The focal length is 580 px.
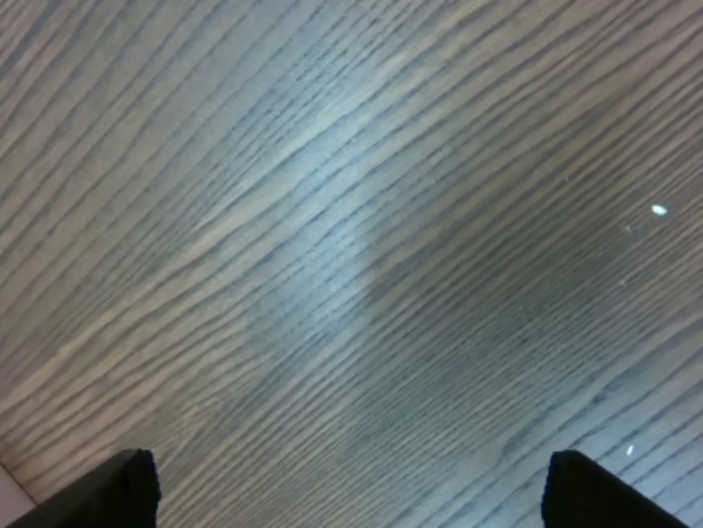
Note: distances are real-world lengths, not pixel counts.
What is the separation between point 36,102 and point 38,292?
90 millimetres

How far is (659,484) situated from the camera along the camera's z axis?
0.262 m

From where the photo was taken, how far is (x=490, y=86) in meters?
0.243

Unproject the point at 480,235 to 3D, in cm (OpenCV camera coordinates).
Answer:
(5.6, -1.2, 25.3)

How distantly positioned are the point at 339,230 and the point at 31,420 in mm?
187

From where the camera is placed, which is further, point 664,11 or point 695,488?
point 695,488

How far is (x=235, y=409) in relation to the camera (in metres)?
0.277

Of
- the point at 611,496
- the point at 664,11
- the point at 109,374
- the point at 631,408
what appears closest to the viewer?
the point at 611,496

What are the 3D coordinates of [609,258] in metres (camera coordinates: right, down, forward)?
(0.111, -0.002, 0.249)

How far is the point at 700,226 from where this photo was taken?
9.61 inches

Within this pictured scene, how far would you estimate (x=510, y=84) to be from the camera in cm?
24.2

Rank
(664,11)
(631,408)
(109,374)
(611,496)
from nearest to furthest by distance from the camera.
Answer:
(611,496), (664,11), (631,408), (109,374)

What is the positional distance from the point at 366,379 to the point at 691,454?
150mm

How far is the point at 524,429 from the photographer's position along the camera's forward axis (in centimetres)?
26.4

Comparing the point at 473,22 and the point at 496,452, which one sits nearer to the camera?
the point at 473,22

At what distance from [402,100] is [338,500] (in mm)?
190

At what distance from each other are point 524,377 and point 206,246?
0.157 metres

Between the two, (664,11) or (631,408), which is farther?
(631,408)

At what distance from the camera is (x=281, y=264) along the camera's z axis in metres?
0.263

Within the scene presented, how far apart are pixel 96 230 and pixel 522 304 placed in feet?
0.654

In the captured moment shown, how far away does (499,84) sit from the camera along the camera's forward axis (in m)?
0.243

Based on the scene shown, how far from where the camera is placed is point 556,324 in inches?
10.07

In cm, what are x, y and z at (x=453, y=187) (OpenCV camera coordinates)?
(4.4, -3.3, 25.1)
